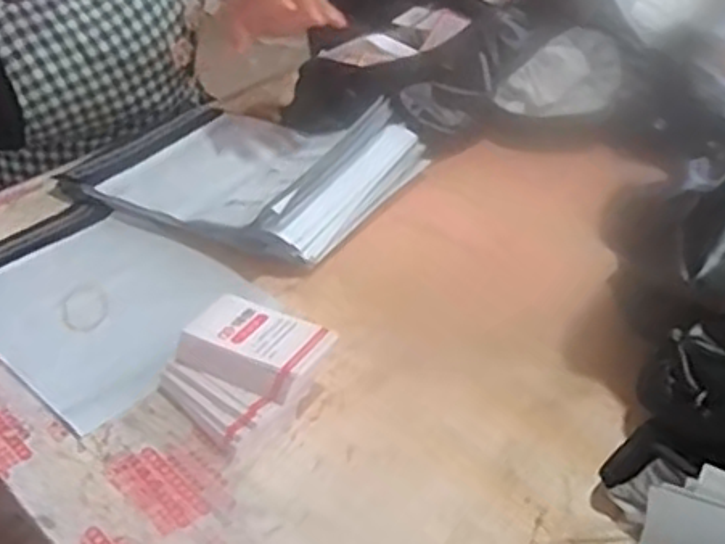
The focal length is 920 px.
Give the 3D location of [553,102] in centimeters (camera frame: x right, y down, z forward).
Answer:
(20.9, -18.5, 100.5)

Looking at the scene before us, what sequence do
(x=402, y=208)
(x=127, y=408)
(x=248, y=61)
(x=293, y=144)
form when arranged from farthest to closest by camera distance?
(x=248, y=61)
(x=293, y=144)
(x=402, y=208)
(x=127, y=408)

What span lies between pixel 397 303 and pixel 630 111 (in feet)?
1.20

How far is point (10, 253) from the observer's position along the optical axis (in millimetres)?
894

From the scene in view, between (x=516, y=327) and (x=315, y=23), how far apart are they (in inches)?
23.02

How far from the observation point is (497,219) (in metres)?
0.87

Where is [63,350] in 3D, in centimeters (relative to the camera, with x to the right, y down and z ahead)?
(-24.5, 6.4, 76.2)

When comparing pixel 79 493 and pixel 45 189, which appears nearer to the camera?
pixel 79 493

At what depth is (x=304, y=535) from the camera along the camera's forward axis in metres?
0.59

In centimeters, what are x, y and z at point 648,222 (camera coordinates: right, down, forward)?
(19.9, -3.4, 63.8)

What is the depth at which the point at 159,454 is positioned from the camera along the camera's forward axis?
660 mm

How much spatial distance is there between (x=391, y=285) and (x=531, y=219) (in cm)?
16.6

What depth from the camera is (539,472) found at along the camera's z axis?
0.61m

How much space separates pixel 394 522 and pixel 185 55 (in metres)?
0.74

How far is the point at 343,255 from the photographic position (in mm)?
839

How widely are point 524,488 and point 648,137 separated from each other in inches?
18.14

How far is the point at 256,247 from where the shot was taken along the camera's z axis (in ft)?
2.71

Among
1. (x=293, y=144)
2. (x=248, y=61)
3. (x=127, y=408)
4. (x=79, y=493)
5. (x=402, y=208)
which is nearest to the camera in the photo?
(x=79, y=493)

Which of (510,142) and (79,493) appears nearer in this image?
(79,493)

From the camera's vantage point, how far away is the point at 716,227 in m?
0.61

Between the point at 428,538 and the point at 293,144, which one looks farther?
the point at 293,144

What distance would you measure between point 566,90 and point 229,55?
1.404 feet

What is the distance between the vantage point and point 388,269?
0.82 meters
